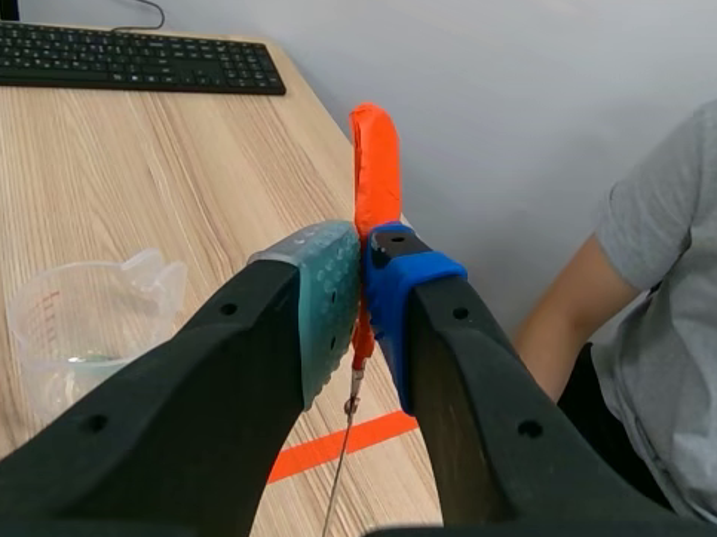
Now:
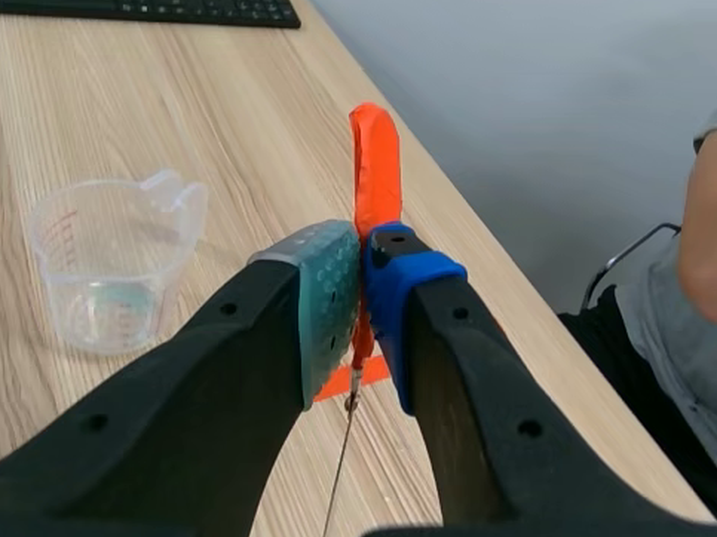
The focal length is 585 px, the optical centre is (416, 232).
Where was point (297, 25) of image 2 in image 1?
[282, 92]
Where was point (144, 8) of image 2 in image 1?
[135, 77]
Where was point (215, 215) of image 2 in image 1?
[196, 287]
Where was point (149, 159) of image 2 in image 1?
[133, 230]
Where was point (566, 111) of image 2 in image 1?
[542, 174]
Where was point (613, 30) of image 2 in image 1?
[586, 99]
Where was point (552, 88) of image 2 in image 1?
[529, 151]
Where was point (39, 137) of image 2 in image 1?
[26, 208]
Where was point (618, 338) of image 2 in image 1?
[593, 399]
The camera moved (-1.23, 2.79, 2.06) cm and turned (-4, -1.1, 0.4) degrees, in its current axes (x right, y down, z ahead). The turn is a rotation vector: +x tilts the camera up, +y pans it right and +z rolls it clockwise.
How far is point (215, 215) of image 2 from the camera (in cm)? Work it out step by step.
Match in image 1: (196, 287)
Lens distortion: small
Corrected for the turn = (196, 287) rotated by (4, 1.1, -0.4) degrees = (210, 247)
Disparity in y = 247 - 215 = 32 px
Pixels from centre = 247 - 232 = 15 px
Depth = (focal length × move down - pixels from centre × move ahead) / disparity = (585 × 2.79 - 15 × 2.06) / 32 = (1632.15 - 30.9) / 32 = 1601.25 / 32 = 50.0 cm
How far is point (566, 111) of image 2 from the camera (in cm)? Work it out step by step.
Match in image 1: (542, 174)
Lens distortion: small
Corrected for the turn = (542, 174) rotated by (4, 1.1, -0.4) degrees = (555, 131)
Disparity in y = 131 - 111 = 20 px
Pixels from centre = 131 - 232 = -101 px
Depth = (focal length × move down - pixels from centre × move ahead) / disparity = (585 × 2.79 - (-101) × 2.06) / 20 = (1632.15 - (-208.06)) / 20 = 1840.21 / 20 = 92.0 cm
